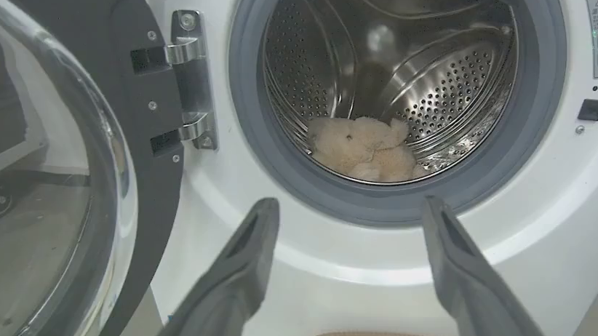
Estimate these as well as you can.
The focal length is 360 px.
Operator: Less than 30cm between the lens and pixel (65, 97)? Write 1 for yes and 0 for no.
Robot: 1
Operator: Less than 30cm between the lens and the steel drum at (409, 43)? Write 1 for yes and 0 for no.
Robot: 0
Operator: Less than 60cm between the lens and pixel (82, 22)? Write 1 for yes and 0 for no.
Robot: 1
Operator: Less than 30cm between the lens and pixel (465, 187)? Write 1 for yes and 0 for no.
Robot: 0
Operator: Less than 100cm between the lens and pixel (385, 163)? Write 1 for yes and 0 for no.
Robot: 1
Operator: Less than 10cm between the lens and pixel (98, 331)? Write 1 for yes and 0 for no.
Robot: 0
